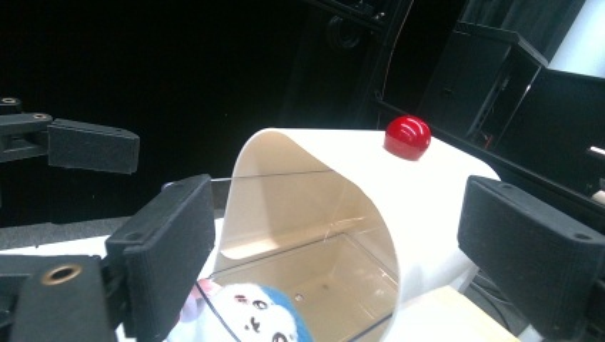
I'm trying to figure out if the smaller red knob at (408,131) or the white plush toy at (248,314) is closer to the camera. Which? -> The white plush toy, it seems.
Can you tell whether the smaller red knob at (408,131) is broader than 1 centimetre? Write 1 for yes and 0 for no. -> 1
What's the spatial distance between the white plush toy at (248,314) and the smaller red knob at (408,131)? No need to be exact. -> Looks like 13 centimetres.
